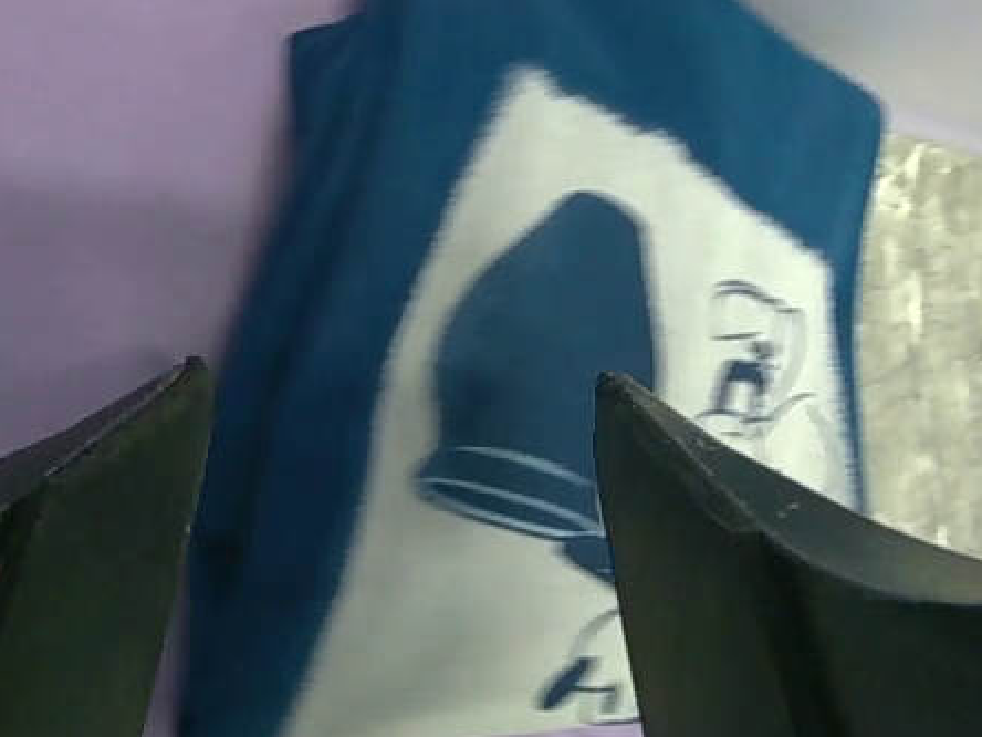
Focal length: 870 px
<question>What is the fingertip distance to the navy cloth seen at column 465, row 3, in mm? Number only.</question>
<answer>90</answer>
